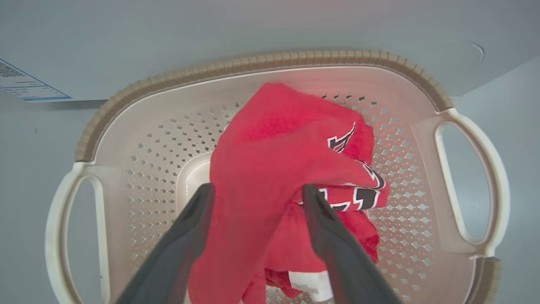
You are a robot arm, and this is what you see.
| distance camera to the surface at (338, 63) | 16.1 cm |
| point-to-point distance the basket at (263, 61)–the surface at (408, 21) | 10.2 cm |
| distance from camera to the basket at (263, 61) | 15.1 cm |
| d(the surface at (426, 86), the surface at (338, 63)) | 6.3 cm |
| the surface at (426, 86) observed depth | 15.9 cm |
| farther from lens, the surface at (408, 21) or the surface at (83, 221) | the surface at (83, 221) |
